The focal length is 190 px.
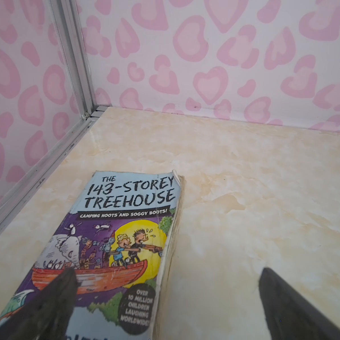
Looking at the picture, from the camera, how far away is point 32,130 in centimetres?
34.3

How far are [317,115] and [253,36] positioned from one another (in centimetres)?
21.5

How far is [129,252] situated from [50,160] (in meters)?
0.285

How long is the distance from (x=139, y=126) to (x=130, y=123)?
2.2 cm

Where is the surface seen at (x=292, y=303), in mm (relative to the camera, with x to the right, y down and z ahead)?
(45, 46, 71)

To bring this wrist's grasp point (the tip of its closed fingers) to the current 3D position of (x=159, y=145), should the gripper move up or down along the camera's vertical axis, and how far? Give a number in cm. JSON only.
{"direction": "up", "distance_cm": 9.2}

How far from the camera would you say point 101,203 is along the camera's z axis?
21.8 centimetres

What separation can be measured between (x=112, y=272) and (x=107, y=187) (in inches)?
4.01

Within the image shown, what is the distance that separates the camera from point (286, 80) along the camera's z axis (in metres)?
0.389

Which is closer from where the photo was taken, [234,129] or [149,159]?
[149,159]

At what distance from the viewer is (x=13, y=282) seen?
17.9 centimetres

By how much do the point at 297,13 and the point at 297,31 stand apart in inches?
1.03

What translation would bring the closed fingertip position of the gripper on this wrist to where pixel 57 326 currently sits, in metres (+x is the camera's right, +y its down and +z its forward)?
(-0.045, 0.011, -0.015)

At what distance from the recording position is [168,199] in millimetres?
208

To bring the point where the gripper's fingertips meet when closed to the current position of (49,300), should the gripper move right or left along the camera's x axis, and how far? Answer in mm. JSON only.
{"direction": "left", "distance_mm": 44}

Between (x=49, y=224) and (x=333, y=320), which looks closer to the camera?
(x=333, y=320)

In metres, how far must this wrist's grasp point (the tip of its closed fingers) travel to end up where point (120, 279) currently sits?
0.081

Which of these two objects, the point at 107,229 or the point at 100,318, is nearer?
the point at 100,318

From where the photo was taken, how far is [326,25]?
0.331 meters

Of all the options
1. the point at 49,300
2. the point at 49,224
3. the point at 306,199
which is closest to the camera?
the point at 49,300

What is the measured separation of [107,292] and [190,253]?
0.300ft

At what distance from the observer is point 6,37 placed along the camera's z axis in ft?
0.914

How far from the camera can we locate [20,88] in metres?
0.310

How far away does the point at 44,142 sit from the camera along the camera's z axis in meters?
0.372

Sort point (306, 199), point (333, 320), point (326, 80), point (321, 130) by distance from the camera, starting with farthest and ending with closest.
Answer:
point (321, 130) > point (326, 80) > point (306, 199) > point (333, 320)

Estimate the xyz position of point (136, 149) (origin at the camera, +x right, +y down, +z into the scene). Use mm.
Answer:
(-61, -33, 332)

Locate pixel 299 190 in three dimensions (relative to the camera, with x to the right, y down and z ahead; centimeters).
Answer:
(18.7, 2.7, 28.1)
